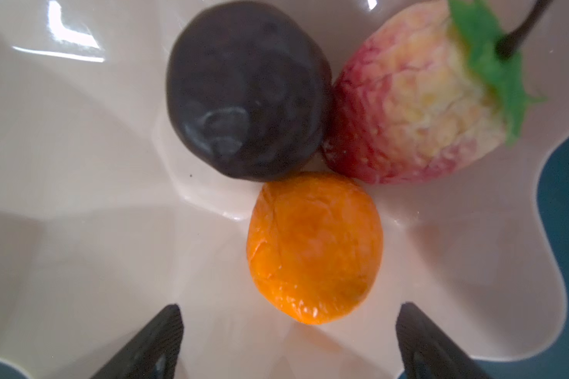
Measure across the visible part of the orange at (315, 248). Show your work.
Actual size ≈ 5.5 cm
Endpoints: (247, 248), (382, 248)
Size in the image = 382 - 247 = 135 px
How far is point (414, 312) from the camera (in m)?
0.093
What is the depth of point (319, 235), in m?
0.096
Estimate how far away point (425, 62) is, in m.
0.071
